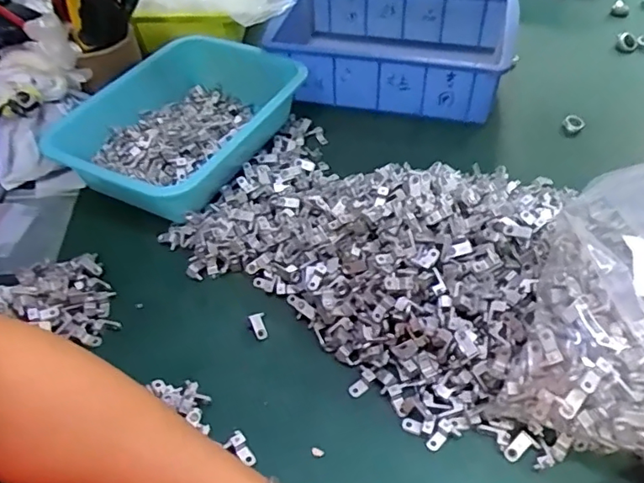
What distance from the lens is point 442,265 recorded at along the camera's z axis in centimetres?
46.2

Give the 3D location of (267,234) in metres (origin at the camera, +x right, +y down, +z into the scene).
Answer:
(-0.053, -0.007, 0.539)

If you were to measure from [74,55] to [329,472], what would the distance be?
0.57m

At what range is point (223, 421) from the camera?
1.401 feet

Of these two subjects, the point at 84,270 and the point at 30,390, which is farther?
the point at 84,270

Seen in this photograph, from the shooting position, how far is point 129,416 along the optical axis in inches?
12.56

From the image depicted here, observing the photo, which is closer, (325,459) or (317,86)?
(325,459)

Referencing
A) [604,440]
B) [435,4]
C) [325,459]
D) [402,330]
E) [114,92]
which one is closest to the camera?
[604,440]

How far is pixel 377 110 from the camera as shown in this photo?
0.72 m

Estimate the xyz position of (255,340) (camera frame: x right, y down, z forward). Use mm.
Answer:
(-58, 86, 481)

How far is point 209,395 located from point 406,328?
6.62 inches

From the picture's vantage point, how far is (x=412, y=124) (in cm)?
70.7

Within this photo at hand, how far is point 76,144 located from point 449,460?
0.50m

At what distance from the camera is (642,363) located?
358 mm

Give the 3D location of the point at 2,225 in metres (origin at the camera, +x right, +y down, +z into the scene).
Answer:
(-0.351, -0.017, 0.604)

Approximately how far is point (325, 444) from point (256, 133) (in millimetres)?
343

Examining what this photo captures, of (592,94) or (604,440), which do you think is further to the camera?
(592,94)

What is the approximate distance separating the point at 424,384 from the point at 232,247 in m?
0.23

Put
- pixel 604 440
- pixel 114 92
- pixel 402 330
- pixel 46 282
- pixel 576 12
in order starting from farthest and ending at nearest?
pixel 576 12
pixel 114 92
pixel 46 282
pixel 402 330
pixel 604 440

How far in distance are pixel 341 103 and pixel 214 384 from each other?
1.402 feet

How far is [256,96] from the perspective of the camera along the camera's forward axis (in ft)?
2.49

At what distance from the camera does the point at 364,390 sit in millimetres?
442

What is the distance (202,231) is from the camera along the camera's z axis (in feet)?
1.81
